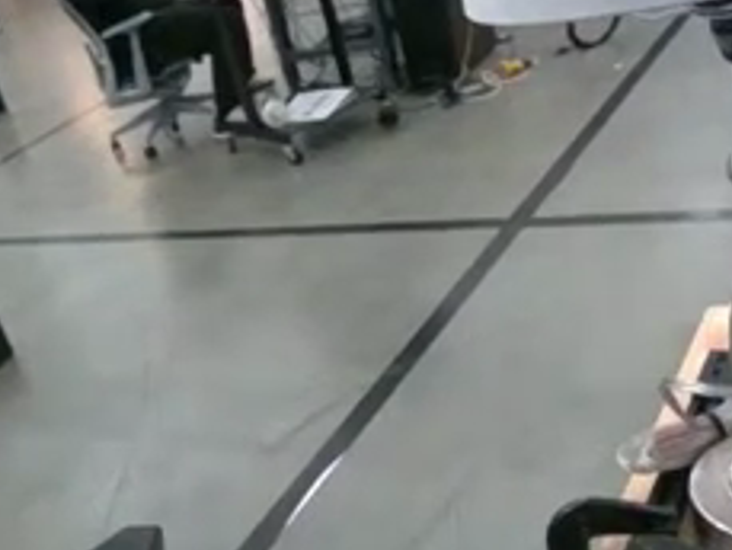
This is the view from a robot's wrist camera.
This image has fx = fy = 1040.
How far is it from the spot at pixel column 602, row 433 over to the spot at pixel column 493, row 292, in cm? 75.8 centimetres
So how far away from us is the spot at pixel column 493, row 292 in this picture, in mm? 2884 millimetres
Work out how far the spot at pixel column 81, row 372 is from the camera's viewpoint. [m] 3.073 metres
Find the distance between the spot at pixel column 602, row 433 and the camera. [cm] 219.8 centimetres
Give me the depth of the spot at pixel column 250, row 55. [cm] 439.0 centimetres
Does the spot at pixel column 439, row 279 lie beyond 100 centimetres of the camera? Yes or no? yes
